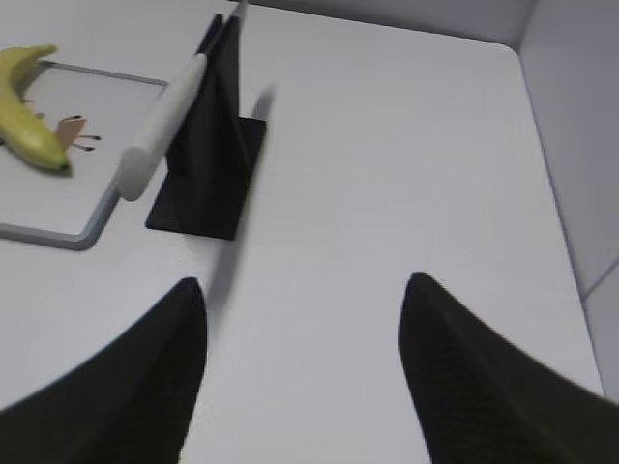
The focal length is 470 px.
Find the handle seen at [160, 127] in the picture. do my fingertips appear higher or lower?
lower
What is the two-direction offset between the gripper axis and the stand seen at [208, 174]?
left by 7.8 cm, down by 6.1 cm
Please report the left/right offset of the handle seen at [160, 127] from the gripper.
left by 8.3 cm
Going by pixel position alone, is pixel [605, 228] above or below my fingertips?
above
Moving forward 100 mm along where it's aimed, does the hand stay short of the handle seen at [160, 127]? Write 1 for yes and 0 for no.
1
